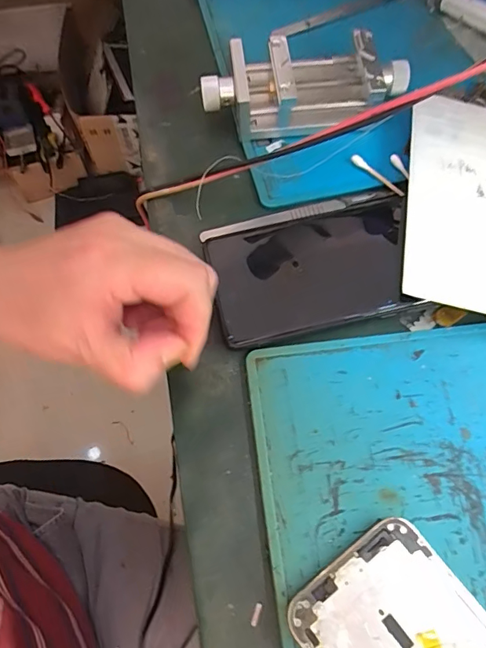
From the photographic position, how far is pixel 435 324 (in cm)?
27.8

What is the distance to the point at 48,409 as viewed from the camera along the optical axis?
3.389 ft

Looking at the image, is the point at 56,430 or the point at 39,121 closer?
the point at 56,430

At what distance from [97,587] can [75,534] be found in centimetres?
5.3

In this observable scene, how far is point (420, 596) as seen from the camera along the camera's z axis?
20.8 cm

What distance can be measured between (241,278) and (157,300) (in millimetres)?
484

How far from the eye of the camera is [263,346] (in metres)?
0.270

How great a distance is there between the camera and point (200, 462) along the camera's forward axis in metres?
0.244

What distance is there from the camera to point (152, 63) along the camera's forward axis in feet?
1.187

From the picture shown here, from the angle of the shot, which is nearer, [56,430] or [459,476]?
[459,476]

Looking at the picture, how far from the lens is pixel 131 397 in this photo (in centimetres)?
102.5

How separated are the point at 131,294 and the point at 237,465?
0.352 ft

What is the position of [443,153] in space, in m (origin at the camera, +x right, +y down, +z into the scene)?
(0.128, -0.107, 0.305)

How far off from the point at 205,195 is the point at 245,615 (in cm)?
24.9

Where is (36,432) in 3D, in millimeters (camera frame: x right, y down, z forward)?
(-463, 246, 1015)

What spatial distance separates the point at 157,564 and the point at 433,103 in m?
0.433

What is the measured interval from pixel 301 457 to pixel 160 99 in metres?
0.272

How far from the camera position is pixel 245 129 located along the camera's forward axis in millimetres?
327

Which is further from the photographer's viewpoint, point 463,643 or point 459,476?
point 459,476

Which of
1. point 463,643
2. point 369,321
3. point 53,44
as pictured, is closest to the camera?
point 463,643

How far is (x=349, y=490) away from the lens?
0.775 ft

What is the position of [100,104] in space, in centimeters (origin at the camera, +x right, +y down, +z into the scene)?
(-34.4, -52.3, 117.4)

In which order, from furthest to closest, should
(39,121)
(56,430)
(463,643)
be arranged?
(39,121) → (56,430) → (463,643)
